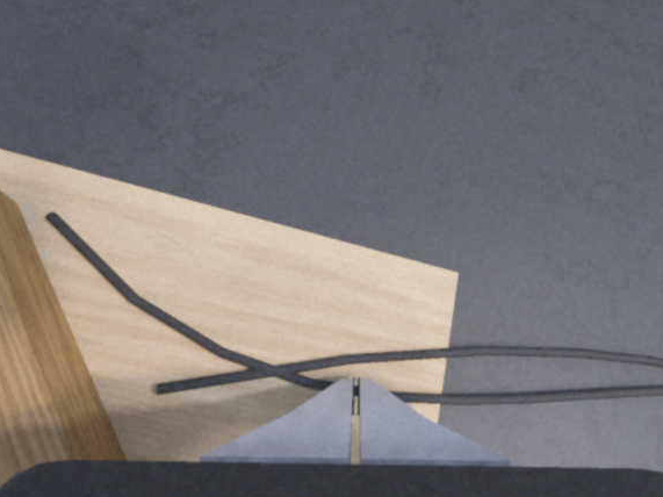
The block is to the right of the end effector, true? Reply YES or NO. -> NO
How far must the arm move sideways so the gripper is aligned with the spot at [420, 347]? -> right 2.5 centimeters
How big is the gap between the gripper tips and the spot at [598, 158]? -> 16.9 centimeters
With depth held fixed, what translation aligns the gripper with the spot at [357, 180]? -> right 0.0 centimeters, up 7.0 centimeters
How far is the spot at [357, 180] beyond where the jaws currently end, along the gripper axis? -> 5.1 centimeters
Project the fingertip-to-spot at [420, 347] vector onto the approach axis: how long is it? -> 1.6 centimeters
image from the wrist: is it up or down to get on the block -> up
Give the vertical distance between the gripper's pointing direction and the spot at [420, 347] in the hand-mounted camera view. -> up 0.6 centimeters
